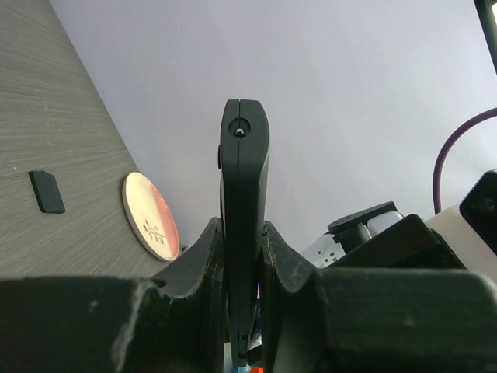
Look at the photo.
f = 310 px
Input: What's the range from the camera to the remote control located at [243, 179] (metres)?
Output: The depth is 0.075 m.
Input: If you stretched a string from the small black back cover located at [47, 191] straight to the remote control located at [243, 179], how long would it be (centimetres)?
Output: About 40.9 cm.
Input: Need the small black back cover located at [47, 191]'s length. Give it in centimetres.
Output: I'd put the small black back cover located at [47, 191] at 6.1 cm.
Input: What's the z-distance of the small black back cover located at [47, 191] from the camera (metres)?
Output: Maybe 0.391 m.
